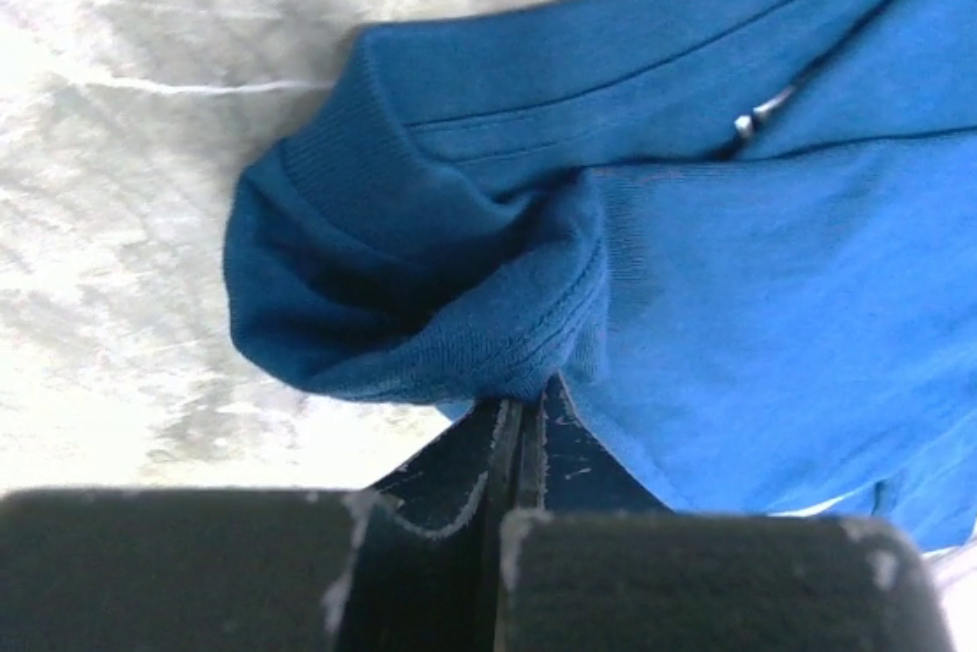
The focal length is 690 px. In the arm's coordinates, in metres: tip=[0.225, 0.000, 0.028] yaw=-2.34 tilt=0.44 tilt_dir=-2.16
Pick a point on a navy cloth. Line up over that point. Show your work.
Navy cloth: at (812, 312)
Spot straight below the gripper: (509, 330)
Offset right in the picture: about 0.087 m
Offset up in the picture: about -0.025 m, ignoring height (the point only appears above the landing spot because of the viewpoint)
Picture right, in the arm's axes = (cos(yaw), sin(yaw)) = (cos(-2.34), sin(-2.34)) = (-0.696, -0.718)
Picture up, in the arm's axes = (-sin(yaw), cos(yaw)) = (0.718, -0.696)
Move = offset right * picture right + offset up * picture up = 0.087 * (-0.696, -0.718) + (-0.025) * (0.718, -0.696) = (-0.079, -0.045) m
Goal = tip + move = (0.225, 0.000) + (-0.079, -0.045) = (0.146, -0.045) m
Length of the move = sqrt((-0.079)^2 + (-0.045)^2) = 0.091 m
Lined up already (within 0.02 m)? 0.091 >= 0.02, so no
